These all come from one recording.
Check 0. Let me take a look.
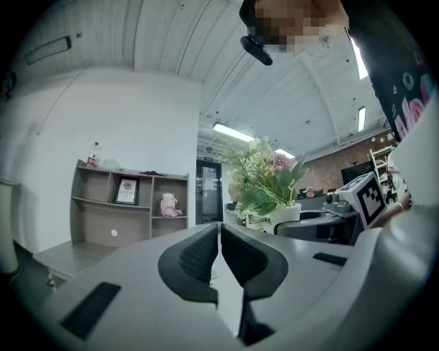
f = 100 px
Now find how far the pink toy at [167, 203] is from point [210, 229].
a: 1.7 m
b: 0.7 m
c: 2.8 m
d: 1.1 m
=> b
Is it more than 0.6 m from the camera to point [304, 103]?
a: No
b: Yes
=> b
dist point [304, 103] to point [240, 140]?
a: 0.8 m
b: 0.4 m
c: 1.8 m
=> c
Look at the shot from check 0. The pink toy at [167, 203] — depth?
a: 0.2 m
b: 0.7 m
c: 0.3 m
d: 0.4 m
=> b
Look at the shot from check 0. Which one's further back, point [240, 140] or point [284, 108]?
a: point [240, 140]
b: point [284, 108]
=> a
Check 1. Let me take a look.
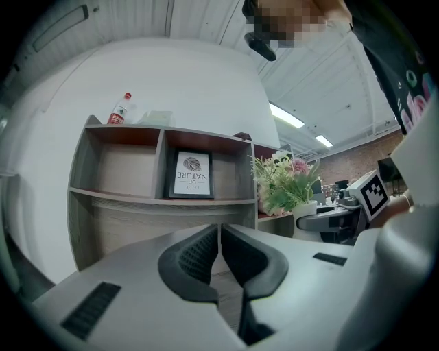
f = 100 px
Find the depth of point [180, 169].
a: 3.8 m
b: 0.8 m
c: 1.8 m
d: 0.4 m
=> d
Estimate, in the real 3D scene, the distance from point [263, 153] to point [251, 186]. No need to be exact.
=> 0.2 m
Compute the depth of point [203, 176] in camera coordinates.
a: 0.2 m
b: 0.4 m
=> b
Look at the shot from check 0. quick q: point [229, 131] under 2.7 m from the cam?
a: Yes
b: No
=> a
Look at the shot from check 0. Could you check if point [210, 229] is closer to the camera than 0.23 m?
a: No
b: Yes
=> b
